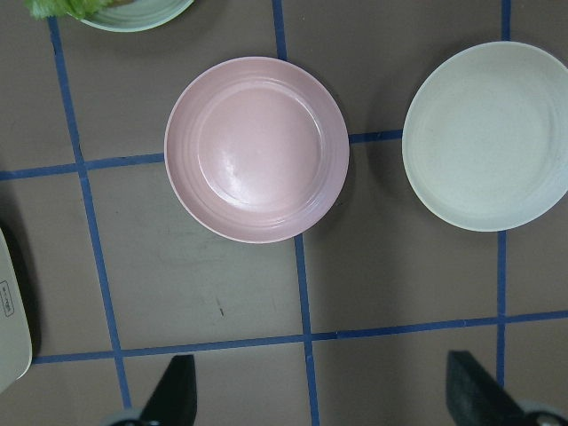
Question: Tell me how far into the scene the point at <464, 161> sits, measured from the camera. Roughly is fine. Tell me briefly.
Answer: Its depth is about 46 cm.

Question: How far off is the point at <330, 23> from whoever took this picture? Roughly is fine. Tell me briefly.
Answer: Its depth is about 44 cm.

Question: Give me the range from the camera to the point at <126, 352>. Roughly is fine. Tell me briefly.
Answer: Roughly 52 cm.

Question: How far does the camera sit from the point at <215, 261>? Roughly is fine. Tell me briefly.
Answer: About 50 cm.

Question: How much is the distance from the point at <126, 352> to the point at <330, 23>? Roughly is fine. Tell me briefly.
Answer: About 46 cm.

